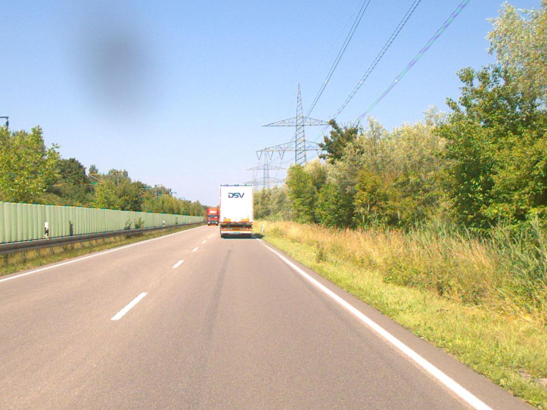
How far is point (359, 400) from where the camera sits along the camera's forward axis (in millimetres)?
6270

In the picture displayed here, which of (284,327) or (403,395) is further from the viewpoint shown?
(284,327)

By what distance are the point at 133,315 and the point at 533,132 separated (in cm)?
1324

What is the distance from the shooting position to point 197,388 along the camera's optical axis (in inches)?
263

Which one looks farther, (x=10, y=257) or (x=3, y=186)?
(x=3, y=186)

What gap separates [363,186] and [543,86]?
2161 cm

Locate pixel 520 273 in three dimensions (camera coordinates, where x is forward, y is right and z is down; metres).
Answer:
(12.83, 4.21, 1.12)

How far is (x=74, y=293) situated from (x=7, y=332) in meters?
5.19

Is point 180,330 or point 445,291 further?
point 445,291

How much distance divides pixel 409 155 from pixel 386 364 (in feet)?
120

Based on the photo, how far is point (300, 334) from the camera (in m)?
9.84

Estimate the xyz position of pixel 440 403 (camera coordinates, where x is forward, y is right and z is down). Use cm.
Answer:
(624, 139, 158)

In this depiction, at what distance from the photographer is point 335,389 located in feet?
21.8

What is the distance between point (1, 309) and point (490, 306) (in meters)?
8.20

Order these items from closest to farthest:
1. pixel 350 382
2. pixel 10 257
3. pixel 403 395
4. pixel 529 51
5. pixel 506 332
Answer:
pixel 403 395 → pixel 350 382 → pixel 506 332 → pixel 529 51 → pixel 10 257

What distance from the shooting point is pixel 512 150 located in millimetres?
18248

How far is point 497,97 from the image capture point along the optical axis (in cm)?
2207

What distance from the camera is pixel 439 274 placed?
606 inches

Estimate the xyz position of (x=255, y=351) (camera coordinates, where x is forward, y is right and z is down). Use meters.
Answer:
(8.54, -0.21, 1.61)

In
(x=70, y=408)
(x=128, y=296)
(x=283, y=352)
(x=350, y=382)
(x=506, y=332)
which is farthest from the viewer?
(x=128, y=296)

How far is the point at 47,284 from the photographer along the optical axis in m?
17.0

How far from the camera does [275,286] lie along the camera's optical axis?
16909mm

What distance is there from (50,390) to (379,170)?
35.7 metres
